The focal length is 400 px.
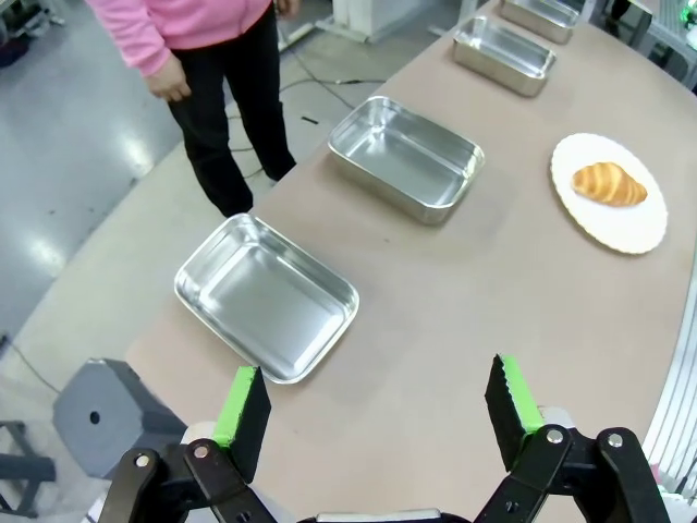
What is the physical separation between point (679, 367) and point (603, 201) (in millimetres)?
271

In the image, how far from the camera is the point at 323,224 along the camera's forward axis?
0.497 meters

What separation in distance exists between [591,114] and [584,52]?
23.9cm

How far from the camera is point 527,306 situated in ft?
1.471

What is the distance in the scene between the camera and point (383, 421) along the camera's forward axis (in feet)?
1.304

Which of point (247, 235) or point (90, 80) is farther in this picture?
point (90, 80)

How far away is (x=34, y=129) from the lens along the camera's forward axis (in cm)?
190.8

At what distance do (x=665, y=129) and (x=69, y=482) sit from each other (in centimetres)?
217.5

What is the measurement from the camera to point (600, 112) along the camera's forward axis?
0.602 metres

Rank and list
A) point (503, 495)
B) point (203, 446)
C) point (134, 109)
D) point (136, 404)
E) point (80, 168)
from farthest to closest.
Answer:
point (134, 109), point (80, 168), point (136, 404), point (203, 446), point (503, 495)

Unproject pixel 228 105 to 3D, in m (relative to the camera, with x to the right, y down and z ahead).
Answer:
(-0.621, -0.839, 1.863)

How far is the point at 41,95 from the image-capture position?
2058mm

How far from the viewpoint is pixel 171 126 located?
5.943 ft

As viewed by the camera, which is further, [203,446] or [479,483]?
[479,483]

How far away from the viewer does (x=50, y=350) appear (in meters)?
1.348

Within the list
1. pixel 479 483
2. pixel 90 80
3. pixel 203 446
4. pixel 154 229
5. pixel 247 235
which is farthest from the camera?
pixel 90 80

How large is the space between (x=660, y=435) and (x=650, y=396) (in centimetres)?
5.8

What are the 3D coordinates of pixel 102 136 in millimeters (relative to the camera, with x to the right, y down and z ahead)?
(-1362, -725, 1815)

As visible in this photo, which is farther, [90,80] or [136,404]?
[90,80]

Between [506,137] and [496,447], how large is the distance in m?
0.449

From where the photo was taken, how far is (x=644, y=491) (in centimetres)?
6.2

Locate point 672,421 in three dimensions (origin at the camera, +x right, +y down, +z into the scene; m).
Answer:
(0.438, 0.207, 0.372)

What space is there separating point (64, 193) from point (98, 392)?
4.547 feet
